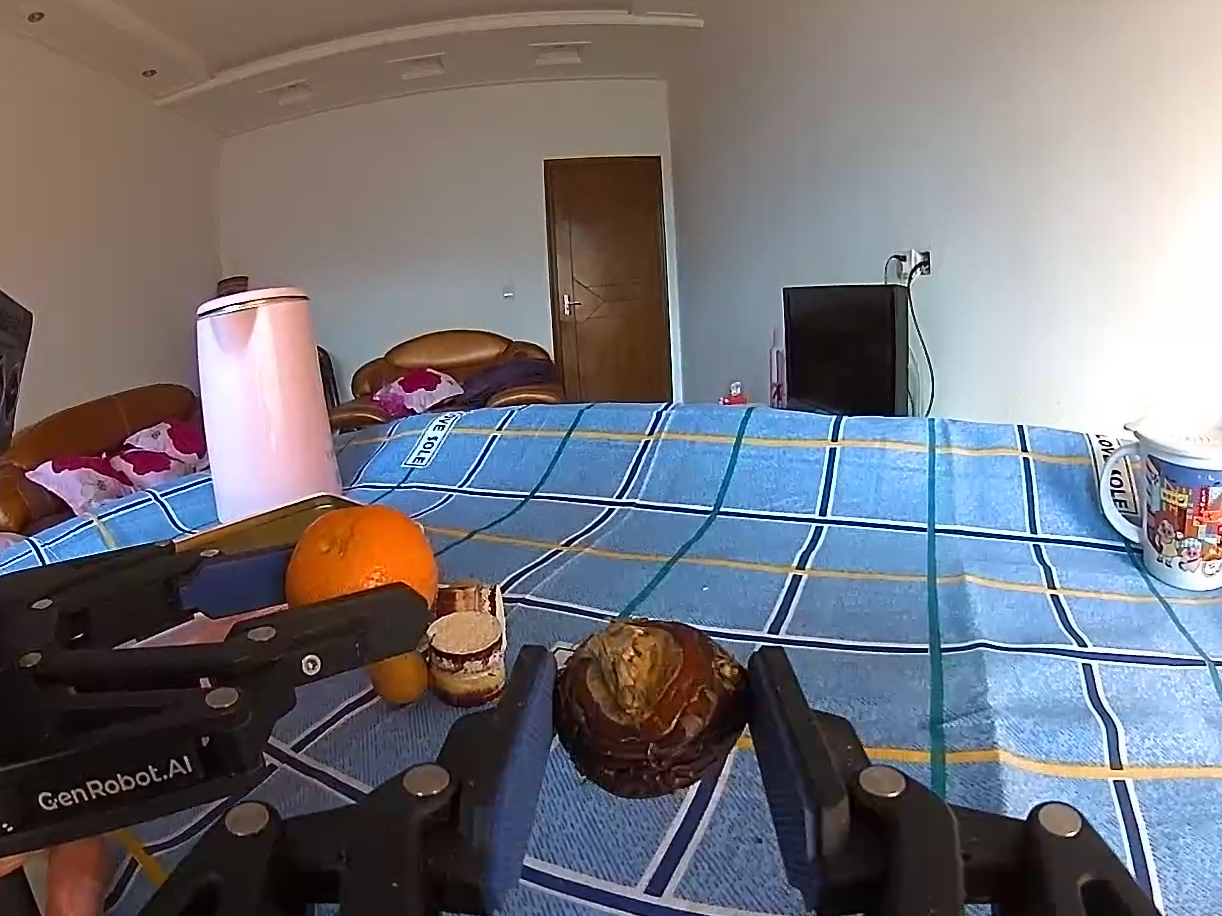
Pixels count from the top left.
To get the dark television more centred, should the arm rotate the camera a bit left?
No.
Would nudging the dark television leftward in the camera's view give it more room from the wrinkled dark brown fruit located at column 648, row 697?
No.
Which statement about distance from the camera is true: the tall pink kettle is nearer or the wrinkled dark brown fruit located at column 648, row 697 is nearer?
The wrinkled dark brown fruit is nearer.
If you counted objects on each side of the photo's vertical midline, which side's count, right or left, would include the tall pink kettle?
Left.
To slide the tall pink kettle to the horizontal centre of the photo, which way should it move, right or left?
Right.
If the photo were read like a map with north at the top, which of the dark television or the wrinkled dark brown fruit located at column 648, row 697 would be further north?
The dark television.
